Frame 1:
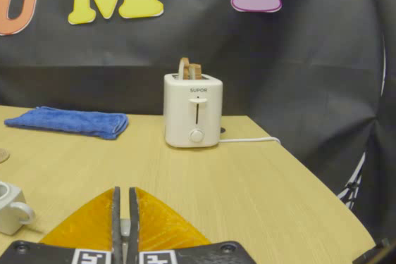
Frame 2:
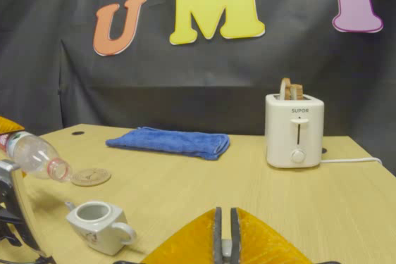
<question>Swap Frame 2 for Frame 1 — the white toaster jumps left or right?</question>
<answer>left</answer>
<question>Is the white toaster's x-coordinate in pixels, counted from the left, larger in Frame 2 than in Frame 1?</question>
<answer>yes</answer>
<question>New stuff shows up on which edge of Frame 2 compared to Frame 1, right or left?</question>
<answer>left</answer>
